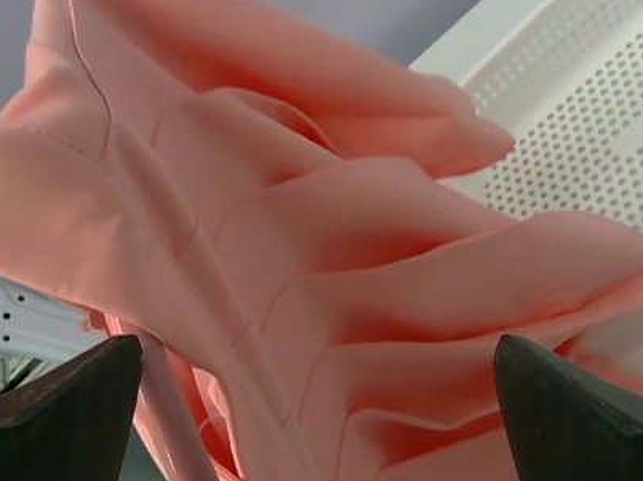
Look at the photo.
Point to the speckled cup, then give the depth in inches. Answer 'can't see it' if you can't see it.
can't see it
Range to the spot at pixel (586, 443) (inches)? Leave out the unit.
3.9
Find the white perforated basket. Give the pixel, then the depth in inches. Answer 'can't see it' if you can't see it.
(637, 71), 22.3 inches
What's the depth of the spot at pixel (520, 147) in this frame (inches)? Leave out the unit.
24.0
